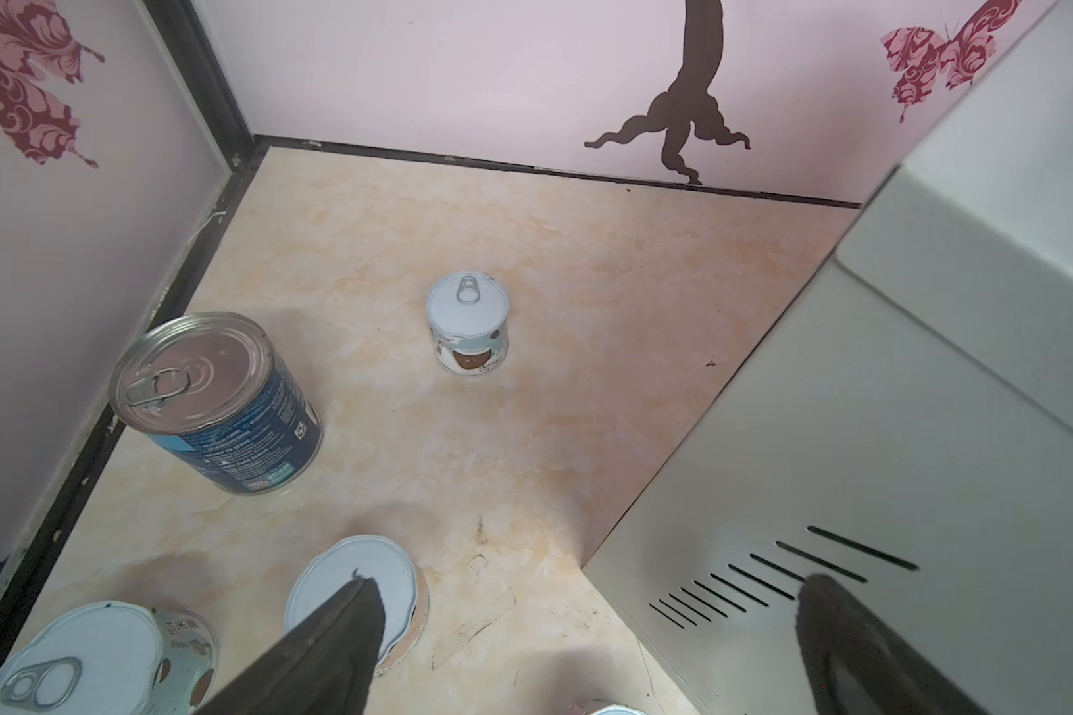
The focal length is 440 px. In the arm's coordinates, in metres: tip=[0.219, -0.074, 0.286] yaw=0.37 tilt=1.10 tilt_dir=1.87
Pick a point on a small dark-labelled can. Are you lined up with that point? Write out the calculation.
Small dark-labelled can: at (203, 387)
Spot straight below the gripper: (528, 670)
Gap right in the image ≈ -0.218 m
Gap up in the image ≈ 0.136 m
Image right, in the arm's axes = (cos(yaw), sin(yaw)) = (cos(0.37), sin(0.37)) = (0.932, 0.362)
Image up, in the arm's axes = (-sin(yaw), cos(yaw)) = (-0.362, 0.932)
Move = gap right × image right + gap up × image up = -0.218 × (0.932, 0.362) + 0.136 × (-0.362, 0.932) = (-0.252, 0.048) m
New position = tip + move = (0.219, -0.074) + (-0.252, 0.048) = (-0.033, -0.026) m
Length of the move = √((-0.252)² + 0.048²) = 0.257 m
Lined up (within 0.02 m)? 0.257 ≥ 0.02, so no
